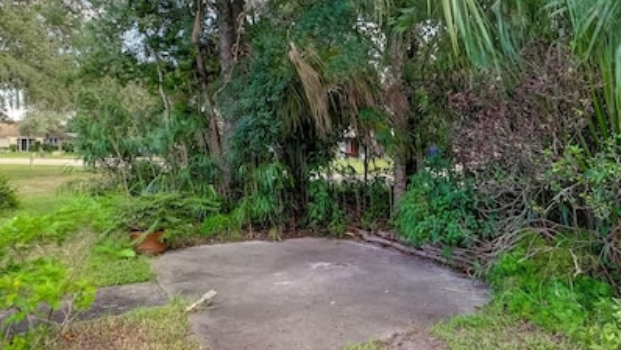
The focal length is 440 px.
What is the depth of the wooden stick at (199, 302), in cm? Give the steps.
Edge pixels: (186, 313), (216, 290)
True size ≈ 27.6 cm
Apparent size = sqrt((216 - 186)^2 + (313 - 290)^2) = 38 px
Depth = focal length * true size / apparent size = 440 * 27.6 / 38 = 319.6 cm
